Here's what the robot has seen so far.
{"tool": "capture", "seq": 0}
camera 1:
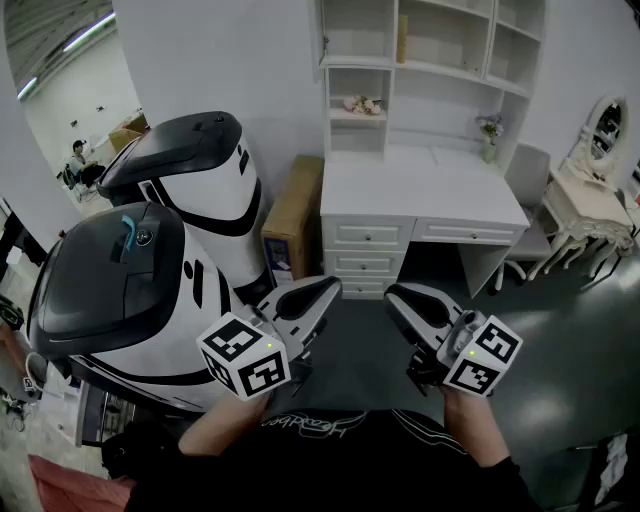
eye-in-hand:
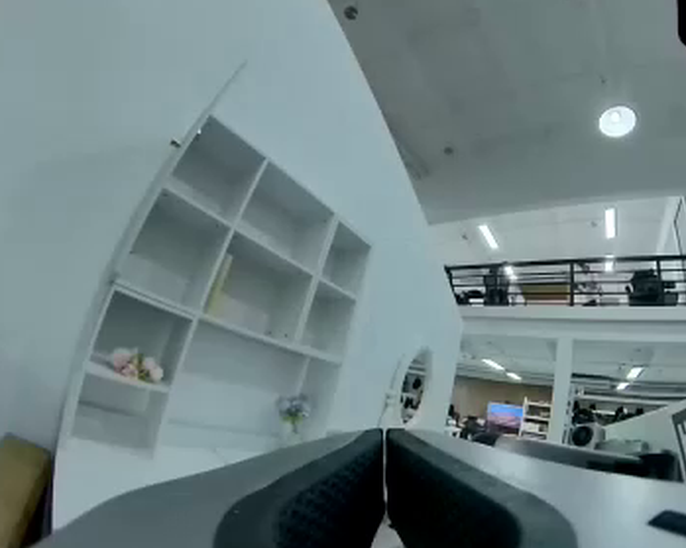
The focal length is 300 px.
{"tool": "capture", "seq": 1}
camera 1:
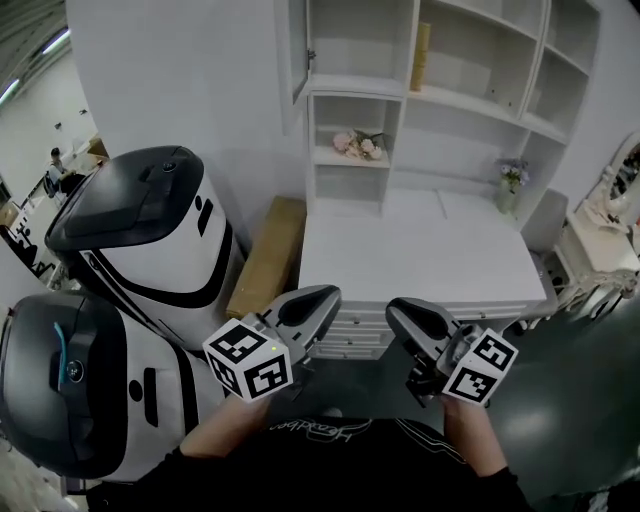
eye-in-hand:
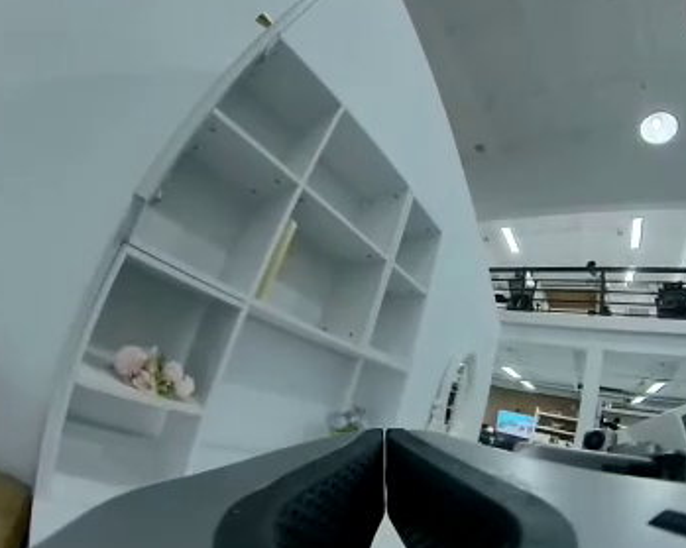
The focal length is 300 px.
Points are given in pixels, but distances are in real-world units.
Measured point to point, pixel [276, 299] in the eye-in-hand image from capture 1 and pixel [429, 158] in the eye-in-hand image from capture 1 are 1.3 metres apart.
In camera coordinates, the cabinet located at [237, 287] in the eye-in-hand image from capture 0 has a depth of 1.3 metres.
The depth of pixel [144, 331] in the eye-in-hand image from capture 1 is 0.7 metres.
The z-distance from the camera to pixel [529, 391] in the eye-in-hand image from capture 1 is 5.8 metres.
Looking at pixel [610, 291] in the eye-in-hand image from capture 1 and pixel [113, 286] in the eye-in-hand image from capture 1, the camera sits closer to pixel [113, 286] in the eye-in-hand image from capture 1.
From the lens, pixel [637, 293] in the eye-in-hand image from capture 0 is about 3.2 metres away.
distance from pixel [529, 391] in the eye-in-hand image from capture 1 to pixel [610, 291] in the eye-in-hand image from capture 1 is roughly 3.6 metres
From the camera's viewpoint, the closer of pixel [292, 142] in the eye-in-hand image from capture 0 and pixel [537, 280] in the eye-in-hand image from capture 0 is pixel [292, 142] in the eye-in-hand image from capture 0.
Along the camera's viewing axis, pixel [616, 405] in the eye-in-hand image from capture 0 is 3.2 metres out.
